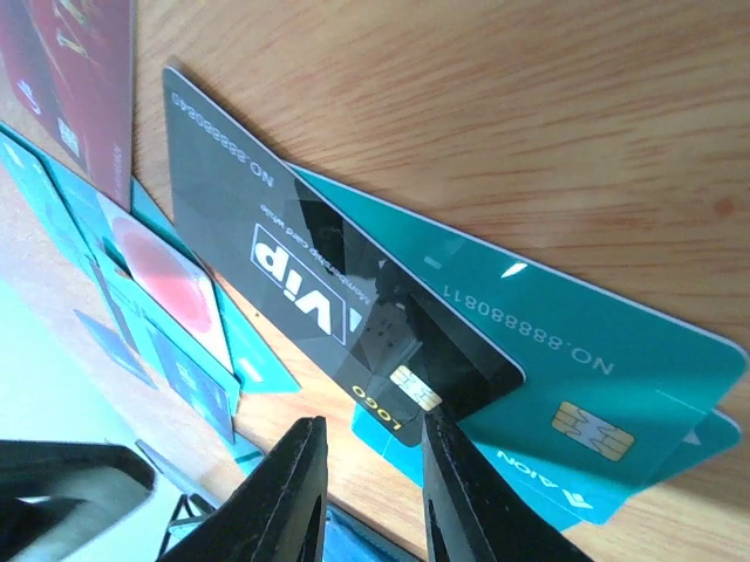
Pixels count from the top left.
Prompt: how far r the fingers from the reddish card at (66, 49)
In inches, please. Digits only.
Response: 4.5

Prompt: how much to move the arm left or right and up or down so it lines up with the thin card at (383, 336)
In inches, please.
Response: 0.1 right, then 0.8 up

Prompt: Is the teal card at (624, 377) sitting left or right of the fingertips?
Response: right

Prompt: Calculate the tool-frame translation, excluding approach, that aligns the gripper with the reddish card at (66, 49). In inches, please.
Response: 2.9 left, then 2.9 up

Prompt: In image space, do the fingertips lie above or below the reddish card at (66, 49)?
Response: below

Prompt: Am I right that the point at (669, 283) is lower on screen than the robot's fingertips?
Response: no

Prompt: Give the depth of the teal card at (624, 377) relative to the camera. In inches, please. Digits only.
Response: 2.4

